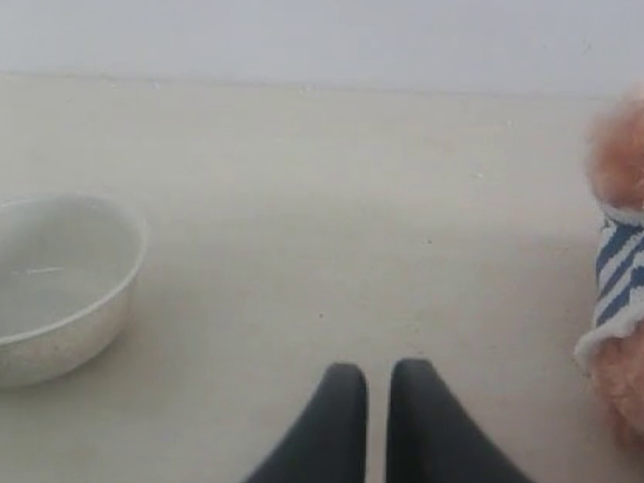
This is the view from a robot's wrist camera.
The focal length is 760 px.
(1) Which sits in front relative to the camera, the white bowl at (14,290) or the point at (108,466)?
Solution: The point at (108,466)
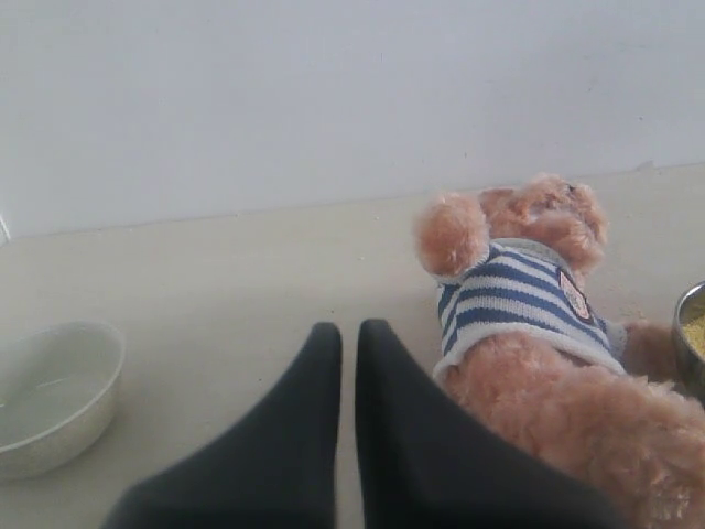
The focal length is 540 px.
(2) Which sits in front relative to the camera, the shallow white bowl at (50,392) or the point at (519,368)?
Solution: The point at (519,368)
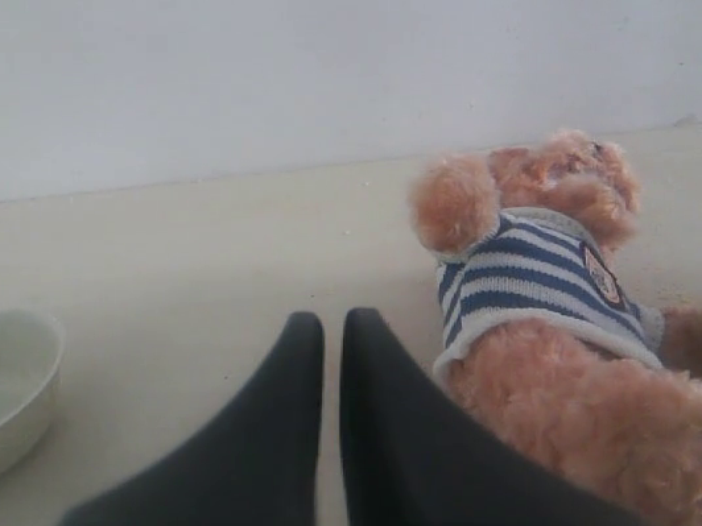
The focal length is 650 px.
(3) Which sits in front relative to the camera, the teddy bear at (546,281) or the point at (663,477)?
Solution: The point at (663,477)
